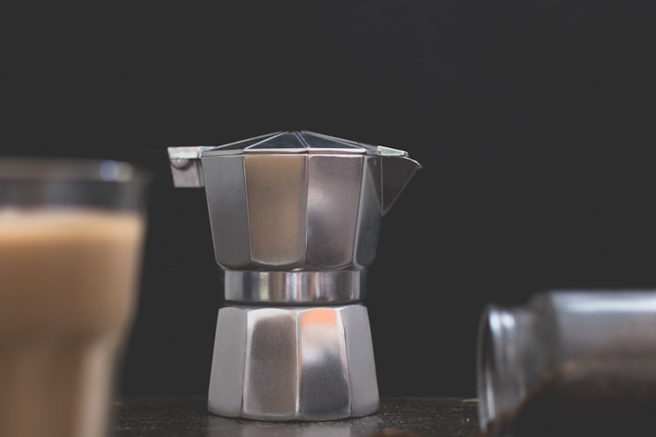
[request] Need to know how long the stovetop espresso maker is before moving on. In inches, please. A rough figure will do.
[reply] 5in
